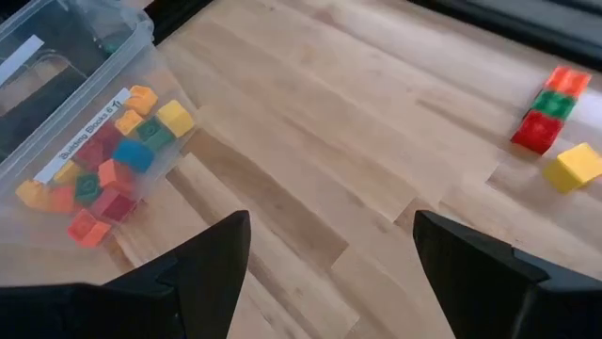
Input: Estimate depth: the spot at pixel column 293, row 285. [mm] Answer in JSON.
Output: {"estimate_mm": 296}
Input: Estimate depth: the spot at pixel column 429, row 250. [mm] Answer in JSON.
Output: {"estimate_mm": 95}
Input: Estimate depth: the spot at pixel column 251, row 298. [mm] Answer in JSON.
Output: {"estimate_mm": 298}
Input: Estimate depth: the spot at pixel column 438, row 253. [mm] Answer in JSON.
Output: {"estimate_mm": 89}
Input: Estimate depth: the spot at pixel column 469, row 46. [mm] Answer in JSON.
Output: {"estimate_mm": 381}
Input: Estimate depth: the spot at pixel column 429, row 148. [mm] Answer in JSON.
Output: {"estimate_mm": 332}
